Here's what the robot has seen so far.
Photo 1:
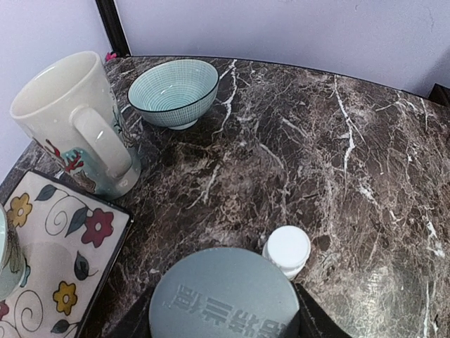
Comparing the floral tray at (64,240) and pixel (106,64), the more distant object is pixel (106,64).
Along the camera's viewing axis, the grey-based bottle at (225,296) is 7.4 cm out.
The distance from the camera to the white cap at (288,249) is 14.5 cm.
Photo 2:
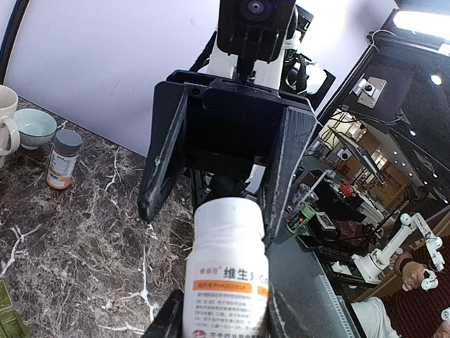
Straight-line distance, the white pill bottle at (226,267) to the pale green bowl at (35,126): 56.2 cm.
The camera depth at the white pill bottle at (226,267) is 7.6 cm.
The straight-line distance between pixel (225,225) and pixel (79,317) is 30.9 cm.
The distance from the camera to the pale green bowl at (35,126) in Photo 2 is 43.0 cm.
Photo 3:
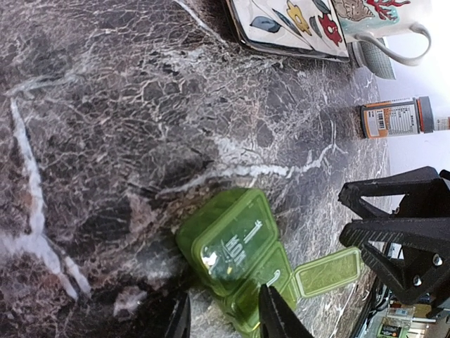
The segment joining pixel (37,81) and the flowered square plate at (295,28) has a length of 16.7 cm.
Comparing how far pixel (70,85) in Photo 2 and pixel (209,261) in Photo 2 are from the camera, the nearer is pixel (209,261) in Photo 2.
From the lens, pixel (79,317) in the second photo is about 24.8 cm away.
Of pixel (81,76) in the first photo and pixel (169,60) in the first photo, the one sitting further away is pixel (169,60) in the first photo.
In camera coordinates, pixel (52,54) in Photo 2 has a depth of 53.3 cm.
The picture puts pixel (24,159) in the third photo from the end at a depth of 31.3 cm.
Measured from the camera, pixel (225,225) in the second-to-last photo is 8.8 cm away.
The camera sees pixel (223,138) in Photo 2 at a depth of 16.8 cm.
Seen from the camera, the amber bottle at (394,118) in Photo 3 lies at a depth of 26.2 cm.
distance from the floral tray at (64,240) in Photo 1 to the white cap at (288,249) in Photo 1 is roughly 22.0 cm
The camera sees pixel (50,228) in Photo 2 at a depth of 32.4 cm.
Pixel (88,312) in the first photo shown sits 16.2 cm from the camera.
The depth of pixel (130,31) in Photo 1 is 49.6 cm.
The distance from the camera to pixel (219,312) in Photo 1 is 7.1 cm.
